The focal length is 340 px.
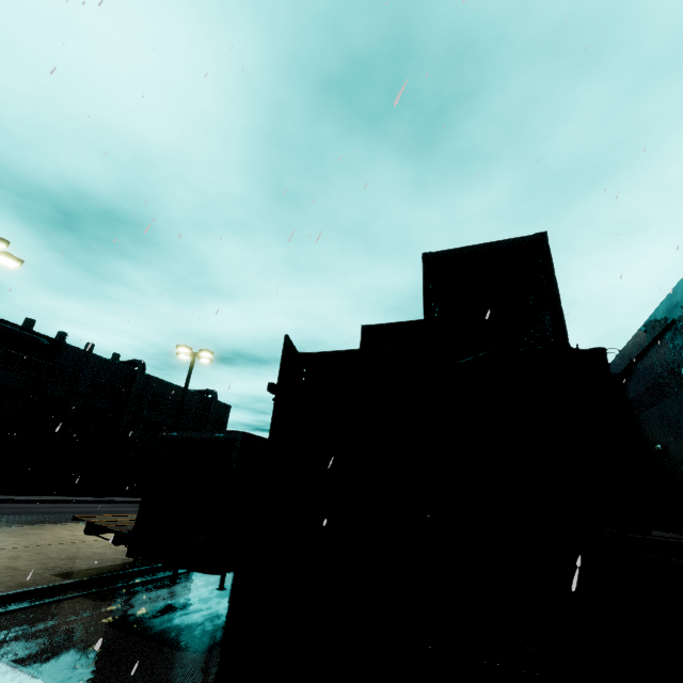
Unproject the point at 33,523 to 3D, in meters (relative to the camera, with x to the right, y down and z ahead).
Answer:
(-17.17, 10.15, 19.05)

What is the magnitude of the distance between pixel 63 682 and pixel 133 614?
304 centimetres

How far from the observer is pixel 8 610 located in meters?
7.40

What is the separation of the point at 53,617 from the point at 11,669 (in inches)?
95.9

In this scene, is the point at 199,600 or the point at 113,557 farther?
the point at 113,557

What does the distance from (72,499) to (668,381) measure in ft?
147

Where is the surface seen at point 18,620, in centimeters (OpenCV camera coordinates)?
(-673, 582, 712)

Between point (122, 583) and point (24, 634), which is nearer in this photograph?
point (24, 634)

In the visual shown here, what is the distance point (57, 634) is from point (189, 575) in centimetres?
526

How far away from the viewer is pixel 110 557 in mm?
11820

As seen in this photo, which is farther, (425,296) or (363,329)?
(363,329)

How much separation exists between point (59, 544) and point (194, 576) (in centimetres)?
620

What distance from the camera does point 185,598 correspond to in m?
9.27

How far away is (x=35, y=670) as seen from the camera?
543cm

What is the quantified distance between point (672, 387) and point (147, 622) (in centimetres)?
1991

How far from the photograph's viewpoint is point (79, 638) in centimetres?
657

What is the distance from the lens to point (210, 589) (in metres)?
10.2

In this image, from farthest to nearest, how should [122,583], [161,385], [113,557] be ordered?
[161,385] → [113,557] → [122,583]

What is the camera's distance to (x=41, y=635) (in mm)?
6570

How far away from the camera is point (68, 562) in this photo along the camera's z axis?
1071cm

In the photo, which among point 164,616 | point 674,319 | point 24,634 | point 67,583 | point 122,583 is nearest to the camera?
point 24,634

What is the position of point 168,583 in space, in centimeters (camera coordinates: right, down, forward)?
(-531, 740, 1045)

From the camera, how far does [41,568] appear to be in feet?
32.5
